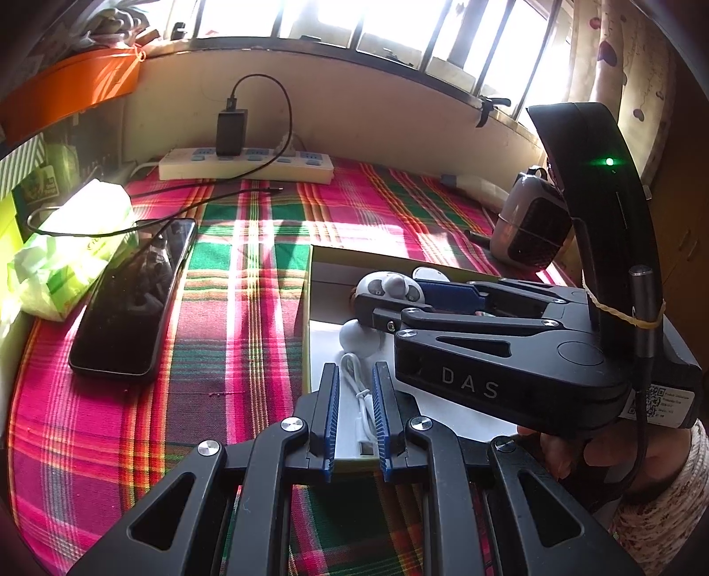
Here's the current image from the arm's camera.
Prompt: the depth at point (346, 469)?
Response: 11.4 centimeters.

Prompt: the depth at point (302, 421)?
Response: 7.7 centimeters.

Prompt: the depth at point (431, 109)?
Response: 42.4 centimeters.

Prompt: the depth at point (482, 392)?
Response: 7.3 centimeters.

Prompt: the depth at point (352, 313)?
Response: 20.2 centimeters.

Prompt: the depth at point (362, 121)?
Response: 42.5 centimeters.

